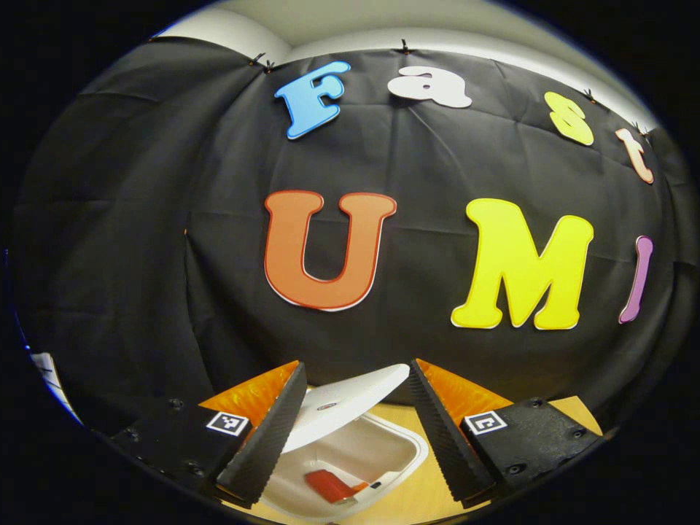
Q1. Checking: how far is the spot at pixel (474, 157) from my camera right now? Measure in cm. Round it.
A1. 43 cm

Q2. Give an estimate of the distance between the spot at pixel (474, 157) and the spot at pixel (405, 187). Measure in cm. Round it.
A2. 19 cm

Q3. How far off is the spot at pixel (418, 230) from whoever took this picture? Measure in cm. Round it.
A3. 45 cm

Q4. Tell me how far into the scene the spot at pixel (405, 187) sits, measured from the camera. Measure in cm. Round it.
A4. 46 cm

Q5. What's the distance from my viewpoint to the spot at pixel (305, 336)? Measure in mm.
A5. 514 mm

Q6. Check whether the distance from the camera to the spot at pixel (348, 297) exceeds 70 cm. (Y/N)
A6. N

